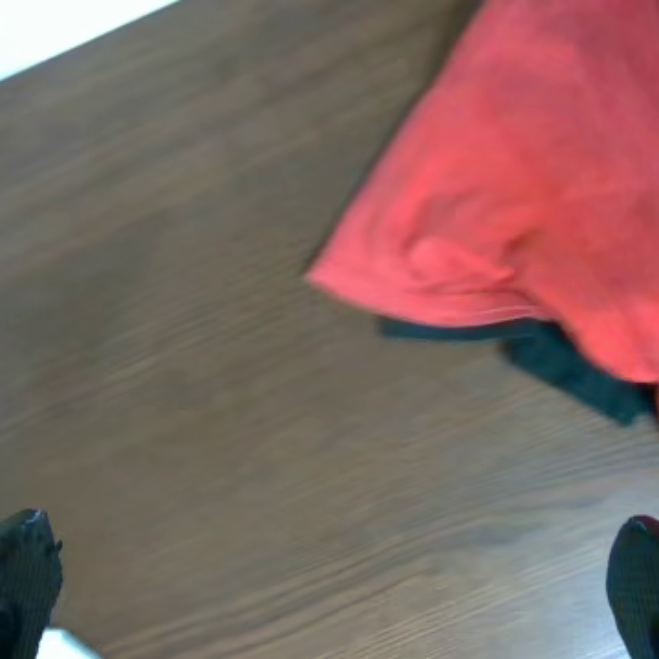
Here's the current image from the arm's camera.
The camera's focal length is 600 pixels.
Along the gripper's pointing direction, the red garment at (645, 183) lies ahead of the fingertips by 28.7cm.
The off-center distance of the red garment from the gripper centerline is 18.5cm to the right.
